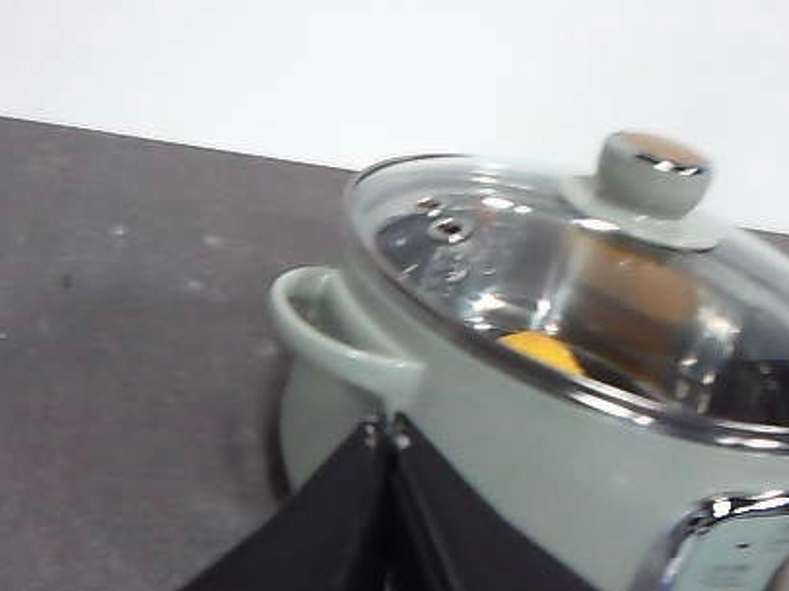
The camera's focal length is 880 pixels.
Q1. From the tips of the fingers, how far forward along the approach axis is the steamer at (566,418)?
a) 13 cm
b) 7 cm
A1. a) 13 cm

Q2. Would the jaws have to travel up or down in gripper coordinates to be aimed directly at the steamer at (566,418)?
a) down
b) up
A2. a) down

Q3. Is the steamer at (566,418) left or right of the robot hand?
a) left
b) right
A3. b) right

